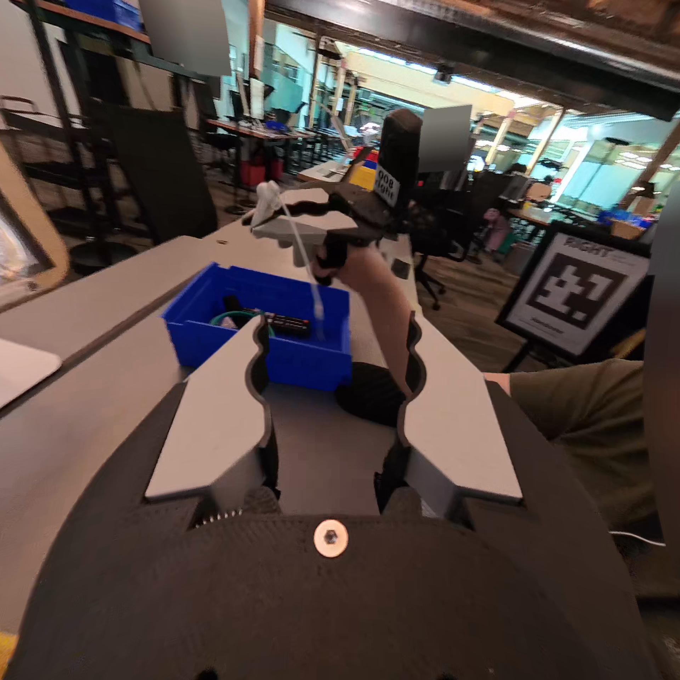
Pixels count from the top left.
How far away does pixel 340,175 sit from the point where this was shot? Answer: 2172mm
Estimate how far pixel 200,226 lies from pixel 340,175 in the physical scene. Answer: 1407mm
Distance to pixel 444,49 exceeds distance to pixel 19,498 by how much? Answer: 4380mm
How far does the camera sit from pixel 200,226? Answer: 1160mm
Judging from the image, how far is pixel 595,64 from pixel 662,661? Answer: 6870mm
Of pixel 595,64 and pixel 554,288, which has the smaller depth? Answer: pixel 554,288
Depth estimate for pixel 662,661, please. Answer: 238mm
